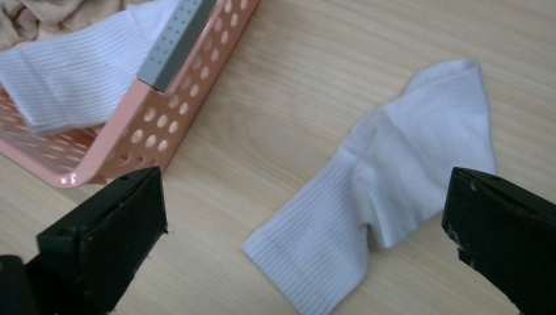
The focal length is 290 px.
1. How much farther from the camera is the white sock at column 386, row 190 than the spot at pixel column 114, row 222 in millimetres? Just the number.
125
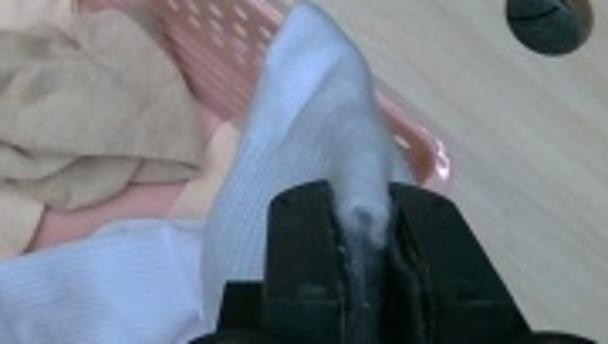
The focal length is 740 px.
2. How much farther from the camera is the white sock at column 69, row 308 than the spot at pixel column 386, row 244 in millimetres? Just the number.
226
